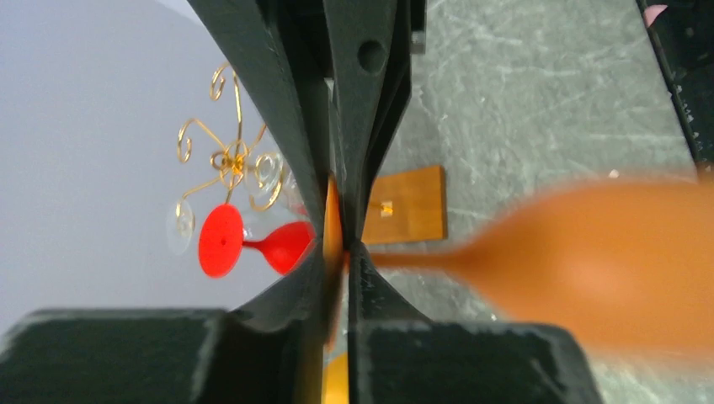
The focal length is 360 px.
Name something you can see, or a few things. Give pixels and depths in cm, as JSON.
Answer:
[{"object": "bowl", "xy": [606, 278], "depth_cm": 13.5}]

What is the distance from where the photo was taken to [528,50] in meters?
0.544

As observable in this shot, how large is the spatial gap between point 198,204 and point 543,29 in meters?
0.659

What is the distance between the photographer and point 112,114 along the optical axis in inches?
24.17

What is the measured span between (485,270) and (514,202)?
1.349 ft

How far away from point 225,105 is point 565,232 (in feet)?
2.583

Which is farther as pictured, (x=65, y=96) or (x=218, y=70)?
(x=218, y=70)

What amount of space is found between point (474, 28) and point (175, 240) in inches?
22.42

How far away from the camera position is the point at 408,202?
61.5cm

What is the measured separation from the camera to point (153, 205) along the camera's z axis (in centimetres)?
63.6

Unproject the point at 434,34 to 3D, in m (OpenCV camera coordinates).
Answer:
(0.144, -0.311, 0.660)

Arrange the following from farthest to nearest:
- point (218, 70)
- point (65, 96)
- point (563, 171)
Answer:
point (218, 70) > point (65, 96) > point (563, 171)

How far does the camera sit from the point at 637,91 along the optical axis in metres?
0.448

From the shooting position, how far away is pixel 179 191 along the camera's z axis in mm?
678

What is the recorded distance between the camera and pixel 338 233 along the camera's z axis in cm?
13.5

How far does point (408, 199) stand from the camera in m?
0.616

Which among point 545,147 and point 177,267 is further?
point 177,267

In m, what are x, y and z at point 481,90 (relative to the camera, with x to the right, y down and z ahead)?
(0.201, -0.183, 0.583)
